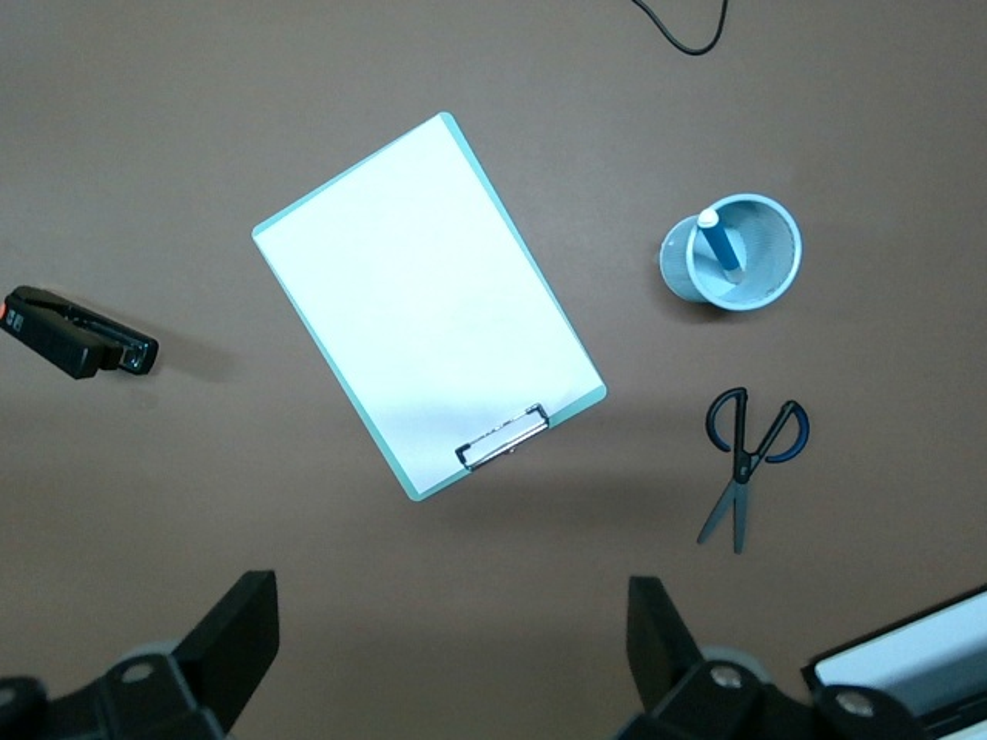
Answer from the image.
Input: Do I correct left or right to get aligned with the white clipboard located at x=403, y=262?
a: right b: left
Output: b
Input: Do I correct left or right to get aligned with the blue marker?
a: right b: left
Output: a
Input: Do I correct left or right to get aligned with the light-blue cup?
a: left b: right
Output: b
Input: Report the white clipboard's offset above or below the gripper's aim line in the gripper frame.
a: up: 116 millimetres b: down: 116 millimetres
Output: a
Input: Compute the distance along the gripper's forward axis from the finger tips to the blue marker.
a: 532 millimetres b: 178 millimetres c: 307 millimetres
Output: c
Input: What's the remaining forward stroke to the light-blue cup?
a: 226 millimetres b: 354 millimetres c: 145 millimetres d: 554 millimetres
Output: b
